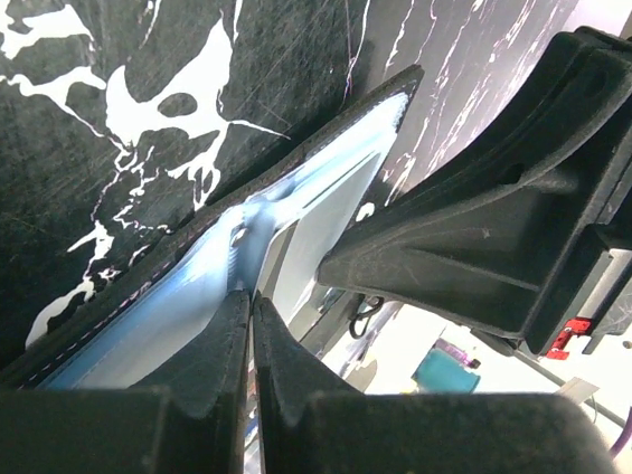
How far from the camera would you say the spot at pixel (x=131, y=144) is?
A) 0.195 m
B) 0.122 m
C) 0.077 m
C
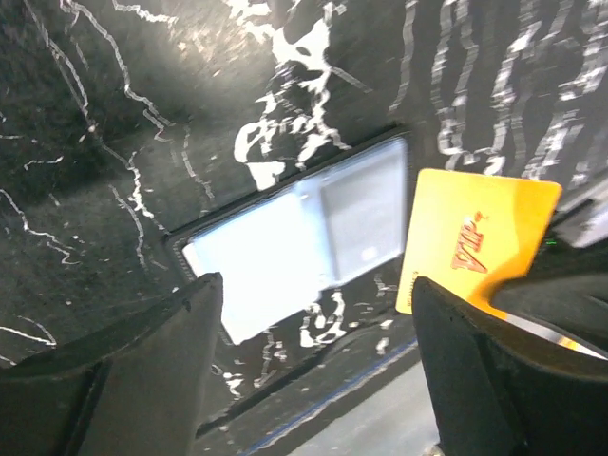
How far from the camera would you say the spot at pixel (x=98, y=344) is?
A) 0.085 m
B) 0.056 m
A
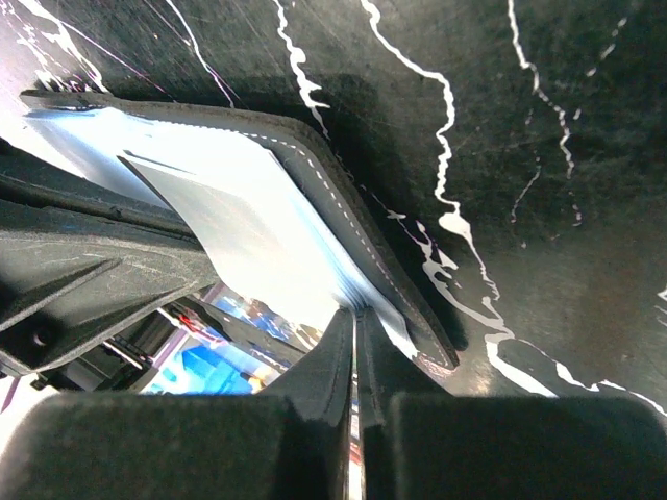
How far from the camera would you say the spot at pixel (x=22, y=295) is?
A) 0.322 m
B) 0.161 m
B
